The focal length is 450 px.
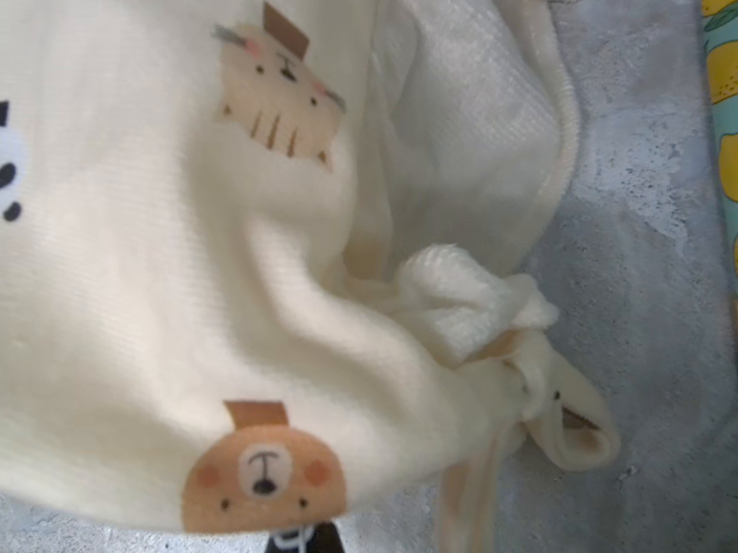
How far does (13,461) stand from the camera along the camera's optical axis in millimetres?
58

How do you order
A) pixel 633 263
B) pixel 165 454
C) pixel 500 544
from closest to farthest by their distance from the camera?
pixel 165 454
pixel 500 544
pixel 633 263

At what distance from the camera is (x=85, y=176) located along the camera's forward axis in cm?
7.4

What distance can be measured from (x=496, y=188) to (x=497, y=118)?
24 mm

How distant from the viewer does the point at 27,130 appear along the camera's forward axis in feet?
0.276

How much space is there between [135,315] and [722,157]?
19.6 cm

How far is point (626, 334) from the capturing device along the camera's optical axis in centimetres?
17.3

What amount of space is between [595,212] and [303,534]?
0.154 m

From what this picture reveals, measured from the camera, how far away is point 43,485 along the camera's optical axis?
0.192 feet

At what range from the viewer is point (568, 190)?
186mm

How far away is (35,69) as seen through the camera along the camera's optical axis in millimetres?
87

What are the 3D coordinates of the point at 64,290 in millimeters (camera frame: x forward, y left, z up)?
(71, 54, -2)

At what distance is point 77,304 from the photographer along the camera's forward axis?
2.78 inches

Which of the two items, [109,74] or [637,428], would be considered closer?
[109,74]

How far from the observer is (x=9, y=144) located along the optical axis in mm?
85

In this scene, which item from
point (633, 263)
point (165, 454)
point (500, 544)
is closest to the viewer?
point (165, 454)

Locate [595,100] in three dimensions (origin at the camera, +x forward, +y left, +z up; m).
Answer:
(0.194, -0.085, 0.063)

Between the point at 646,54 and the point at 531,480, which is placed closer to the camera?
the point at 531,480

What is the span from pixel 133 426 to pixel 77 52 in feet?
0.218

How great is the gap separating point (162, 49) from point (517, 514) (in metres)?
0.165

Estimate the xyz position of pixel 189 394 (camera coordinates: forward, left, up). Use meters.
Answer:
(0.068, 0.029, -0.018)

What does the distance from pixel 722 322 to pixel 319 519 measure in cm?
16.2

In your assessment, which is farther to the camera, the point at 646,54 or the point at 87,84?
the point at 646,54
